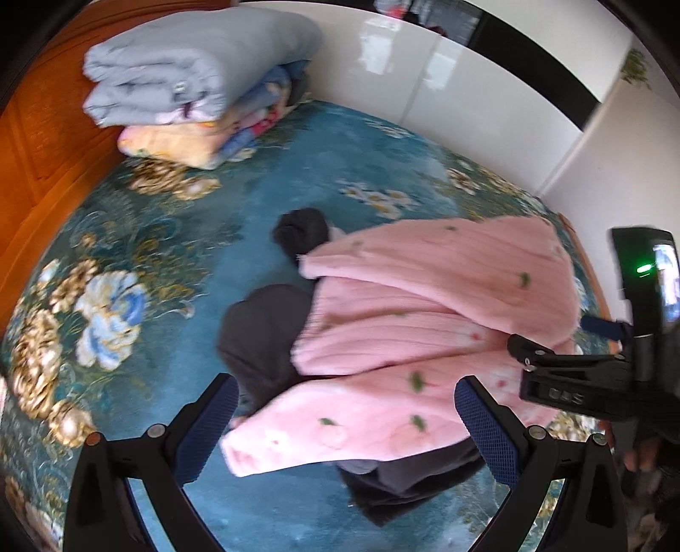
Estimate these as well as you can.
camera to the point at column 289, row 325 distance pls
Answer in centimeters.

34.4 centimeters

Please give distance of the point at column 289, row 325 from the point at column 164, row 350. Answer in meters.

0.227 meters

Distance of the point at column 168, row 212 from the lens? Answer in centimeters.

48.2 centimeters

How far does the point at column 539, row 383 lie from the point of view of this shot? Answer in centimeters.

14.9 centimeters

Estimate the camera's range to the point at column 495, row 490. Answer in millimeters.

318 millimeters

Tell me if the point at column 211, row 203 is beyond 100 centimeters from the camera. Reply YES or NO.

NO

